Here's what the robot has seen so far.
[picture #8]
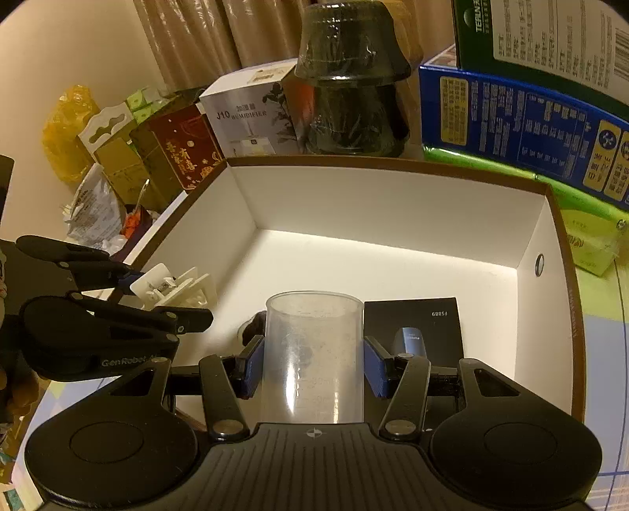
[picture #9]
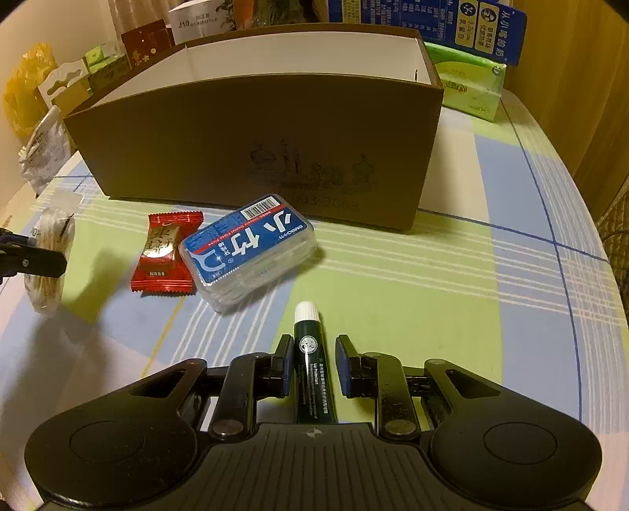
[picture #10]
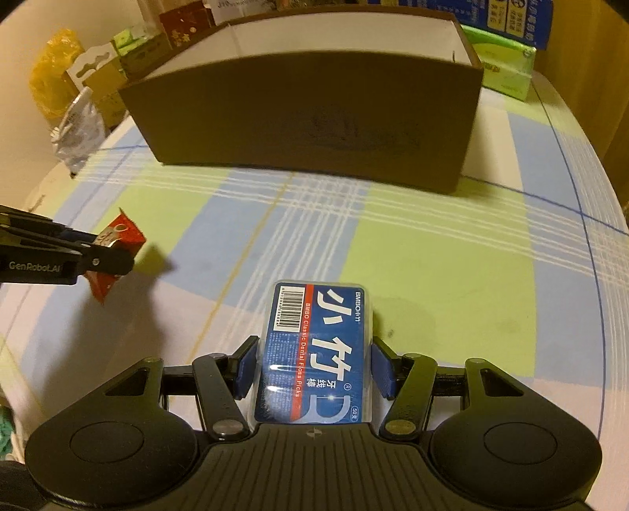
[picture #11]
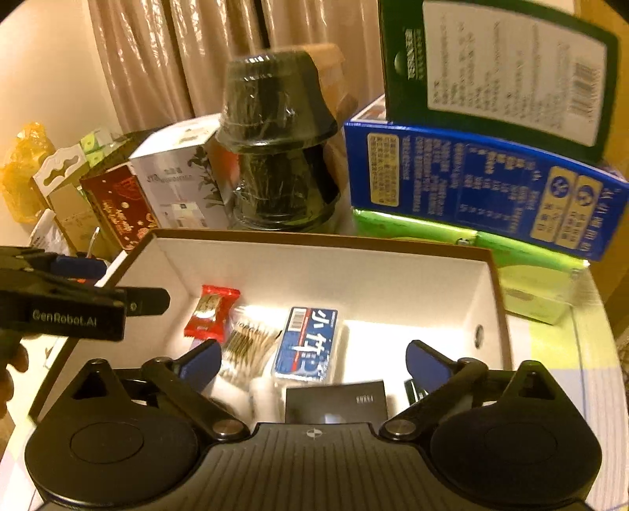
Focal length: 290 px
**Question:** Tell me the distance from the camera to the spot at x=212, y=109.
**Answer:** It's 47.8 inches away.

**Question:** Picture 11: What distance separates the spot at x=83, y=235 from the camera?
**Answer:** Estimated at 34.5 inches.

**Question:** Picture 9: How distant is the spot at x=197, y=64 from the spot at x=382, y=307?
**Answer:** roughly 17.3 inches

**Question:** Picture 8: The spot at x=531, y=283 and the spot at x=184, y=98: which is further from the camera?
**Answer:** My answer is the spot at x=184, y=98.

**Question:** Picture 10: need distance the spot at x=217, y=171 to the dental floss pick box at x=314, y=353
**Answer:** It's about 9.4 inches.

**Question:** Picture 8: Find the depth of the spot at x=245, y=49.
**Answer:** 42.4 inches from the camera.

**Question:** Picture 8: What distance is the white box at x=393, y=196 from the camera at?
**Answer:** It's roughly 10.6 inches from the lens.

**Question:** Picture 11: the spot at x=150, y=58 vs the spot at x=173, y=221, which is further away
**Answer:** That's the spot at x=150, y=58.

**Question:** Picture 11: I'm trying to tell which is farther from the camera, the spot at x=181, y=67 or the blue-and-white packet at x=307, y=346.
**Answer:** It would be the spot at x=181, y=67.

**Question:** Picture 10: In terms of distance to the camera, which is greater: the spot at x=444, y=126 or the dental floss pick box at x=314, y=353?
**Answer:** The spot at x=444, y=126 is farther.

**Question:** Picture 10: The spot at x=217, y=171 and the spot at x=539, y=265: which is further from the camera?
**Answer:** The spot at x=217, y=171 is further.

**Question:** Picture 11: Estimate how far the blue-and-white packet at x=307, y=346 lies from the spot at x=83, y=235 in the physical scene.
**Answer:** roughly 43.1 inches

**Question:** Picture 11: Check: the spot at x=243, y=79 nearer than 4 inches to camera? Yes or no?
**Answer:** no

